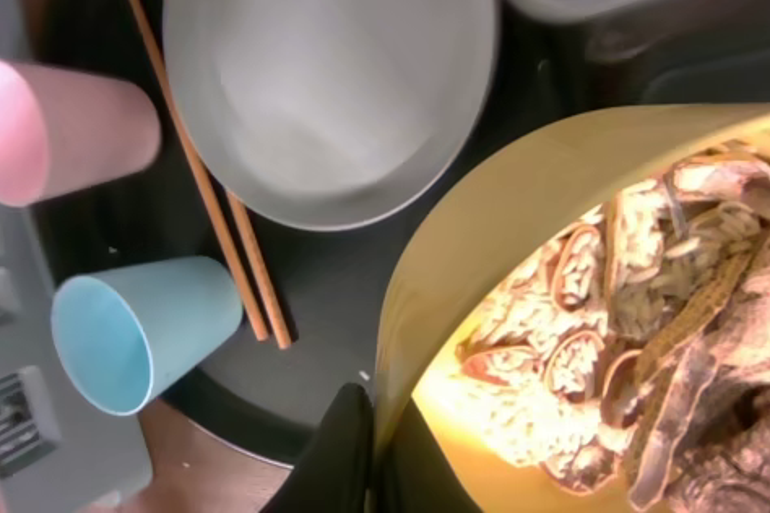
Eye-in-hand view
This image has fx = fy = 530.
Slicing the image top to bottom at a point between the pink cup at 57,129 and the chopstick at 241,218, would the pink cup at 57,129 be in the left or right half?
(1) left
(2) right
1
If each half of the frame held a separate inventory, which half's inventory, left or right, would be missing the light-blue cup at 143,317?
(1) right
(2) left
1
